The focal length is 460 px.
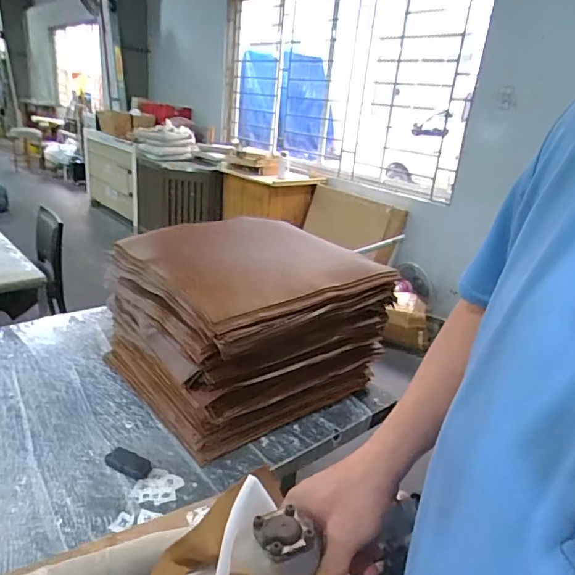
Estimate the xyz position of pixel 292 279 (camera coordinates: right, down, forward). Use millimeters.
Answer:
(14, -22, 1231)

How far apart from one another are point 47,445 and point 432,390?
1.031m

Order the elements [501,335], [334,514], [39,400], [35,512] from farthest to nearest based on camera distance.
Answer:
[39,400], [35,512], [334,514], [501,335]

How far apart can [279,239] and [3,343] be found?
95.8 centimetres

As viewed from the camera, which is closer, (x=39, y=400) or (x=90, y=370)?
(x=39, y=400)

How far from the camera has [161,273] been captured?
44.54 inches

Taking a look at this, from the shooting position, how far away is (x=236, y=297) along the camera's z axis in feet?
3.592

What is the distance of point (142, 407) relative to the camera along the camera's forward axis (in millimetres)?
1271

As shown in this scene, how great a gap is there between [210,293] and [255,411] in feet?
1.065

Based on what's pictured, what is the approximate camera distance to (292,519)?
0.397 m

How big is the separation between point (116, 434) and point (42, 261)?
1730mm

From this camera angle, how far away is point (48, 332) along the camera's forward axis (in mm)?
1616

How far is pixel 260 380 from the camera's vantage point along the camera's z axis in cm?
111.3

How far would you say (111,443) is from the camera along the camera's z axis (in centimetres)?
114.5

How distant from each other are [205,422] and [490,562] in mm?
948

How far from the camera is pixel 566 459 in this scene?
0.200 m

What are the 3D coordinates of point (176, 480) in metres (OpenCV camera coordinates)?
(-0.253, 0.439, 1.058)

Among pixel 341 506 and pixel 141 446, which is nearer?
pixel 341 506

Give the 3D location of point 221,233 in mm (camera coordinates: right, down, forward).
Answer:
(-205, -169, 1452)

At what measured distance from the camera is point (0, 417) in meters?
1.198

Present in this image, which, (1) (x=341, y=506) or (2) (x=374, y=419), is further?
(2) (x=374, y=419)

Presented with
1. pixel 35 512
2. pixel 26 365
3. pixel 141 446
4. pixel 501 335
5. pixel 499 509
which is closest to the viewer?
pixel 499 509

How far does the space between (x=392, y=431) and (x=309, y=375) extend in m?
0.820
